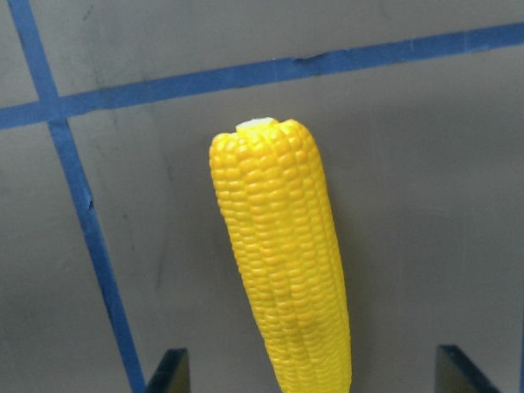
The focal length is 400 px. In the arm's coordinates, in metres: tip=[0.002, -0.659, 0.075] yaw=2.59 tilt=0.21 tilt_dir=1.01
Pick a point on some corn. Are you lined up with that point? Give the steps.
Corn: at (268, 176)
Spot straight below the gripper: (305, 323)
Offset right in the picture ≈ -0.015 m
Offset up in the picture ≈ 0.067 m
Picture right, in the arm's axes = (cos(yaw), sin(yaw)) = (cos(2.59), sin(2.59)) = (-0.852, 0.524)
Picture up, in the arm's axes = (-sin(yaw), cos(yaw)) = (-0.524, -0.852)
Move = offset right * picture right + offset up * picture up = -0.015 * (-0.852, 0.524) + 0.067 * (-0.524, -0.852) = (-0.022, -0.065) m
Target = tip + move = (0.002, -0.659) + (-0.022, -0.065) = (-0.020, -0.724) m
Length of the move = sqrt((-0.022)^2 + (-0.065)^2) = 0.069 m
Lined up (within 0.02 m)? 0.069 >= 0.02, so no
